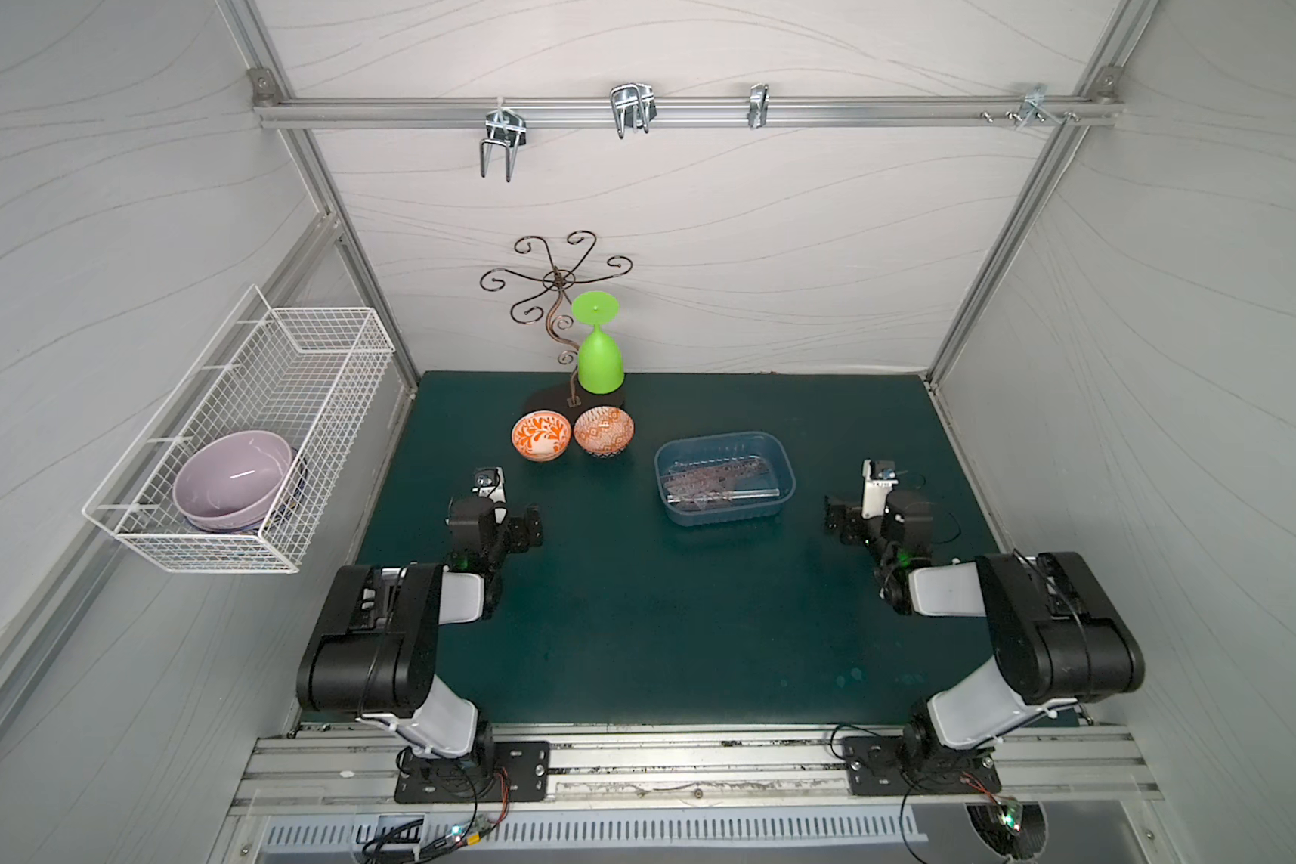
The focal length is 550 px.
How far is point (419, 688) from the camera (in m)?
0.47
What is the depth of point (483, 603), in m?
0.70
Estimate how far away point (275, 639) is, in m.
0.82
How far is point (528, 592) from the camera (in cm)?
93.4
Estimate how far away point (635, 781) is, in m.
0.75
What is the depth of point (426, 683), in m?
0.49
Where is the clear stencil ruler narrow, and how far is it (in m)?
(684, 476), 1.050 m
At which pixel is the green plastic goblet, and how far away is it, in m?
(600, 371), 0.955 m
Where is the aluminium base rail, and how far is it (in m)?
(596, 769), 0.764 m
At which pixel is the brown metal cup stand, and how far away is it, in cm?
(527, 314), 87.3 cm
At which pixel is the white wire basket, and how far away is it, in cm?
(287, 394), 77.1 cm
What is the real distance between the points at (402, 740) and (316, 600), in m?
0.49
